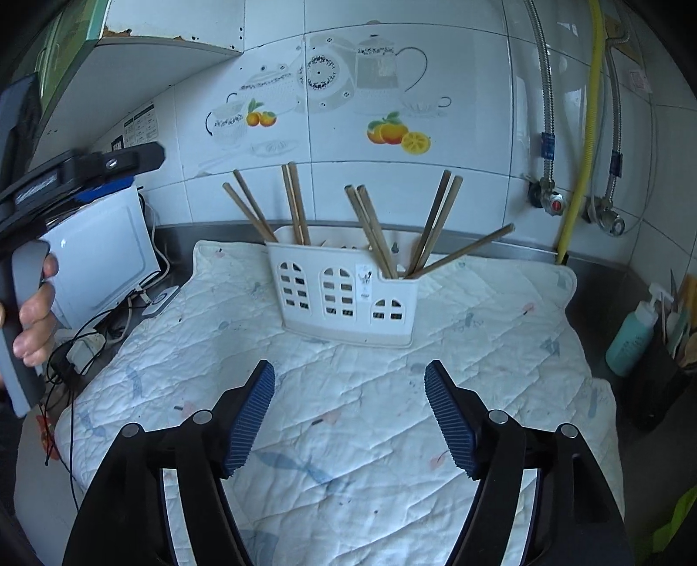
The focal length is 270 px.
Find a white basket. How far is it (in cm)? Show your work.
Position in the image: (332, 291)
Opposite edges: (274, 279), (417, 290)
Span in the image = √((417 − 274)² + (290 − 279)²) = 143 px
True span ≈ 18.5 cm
Distance from the camera = focal length × true span ÷ span in the image = 270 × 18.5 ÷ 143 = 34.9 cm
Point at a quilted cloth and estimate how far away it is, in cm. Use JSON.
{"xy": [349, 474], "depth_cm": 21.3}
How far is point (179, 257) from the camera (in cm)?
61.5
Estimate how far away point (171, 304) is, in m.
0.46
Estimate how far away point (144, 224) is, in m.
0.50
